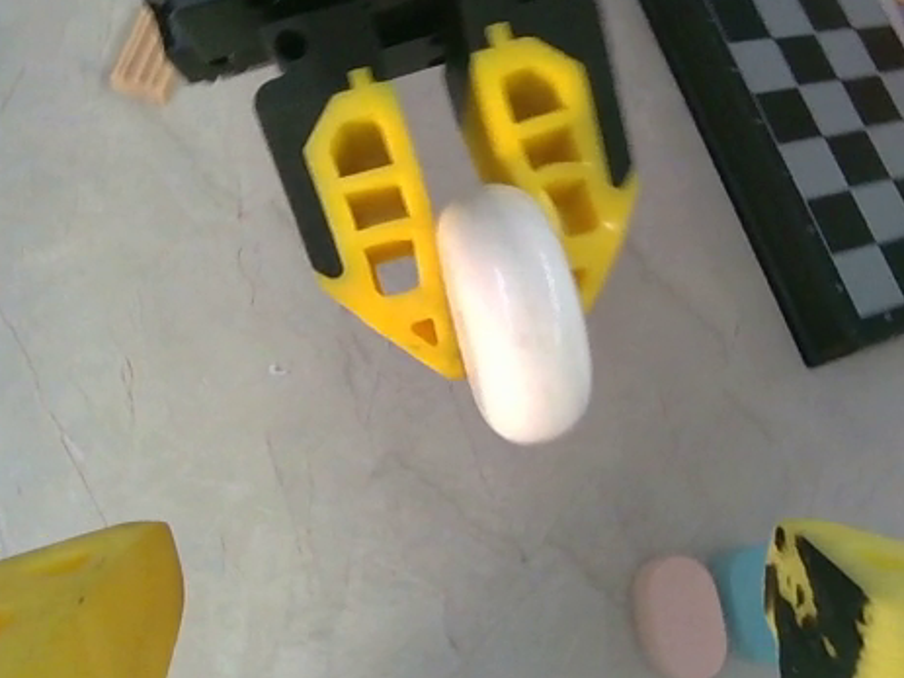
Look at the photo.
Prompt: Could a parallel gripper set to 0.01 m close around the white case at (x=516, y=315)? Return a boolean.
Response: false

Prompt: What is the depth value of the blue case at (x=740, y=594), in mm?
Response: about 396 mm

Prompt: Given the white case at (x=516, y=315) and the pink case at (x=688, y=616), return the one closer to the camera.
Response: the white case

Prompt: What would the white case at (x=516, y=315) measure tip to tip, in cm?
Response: about 4.7 cm

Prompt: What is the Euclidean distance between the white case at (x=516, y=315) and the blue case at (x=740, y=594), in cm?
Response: about 33.6 cm

